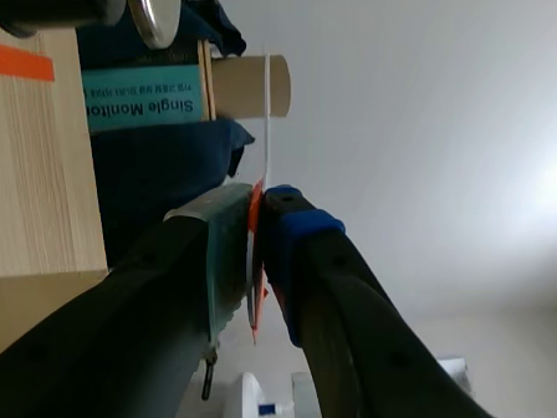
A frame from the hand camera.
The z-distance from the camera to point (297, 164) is 135 centimeters.
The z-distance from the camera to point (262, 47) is 101 centimeters.
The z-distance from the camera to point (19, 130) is 34 centimeters.
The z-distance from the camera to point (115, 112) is 54 centimeters.
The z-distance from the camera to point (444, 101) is 116 centimeters.
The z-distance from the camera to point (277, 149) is 129 centimeters.
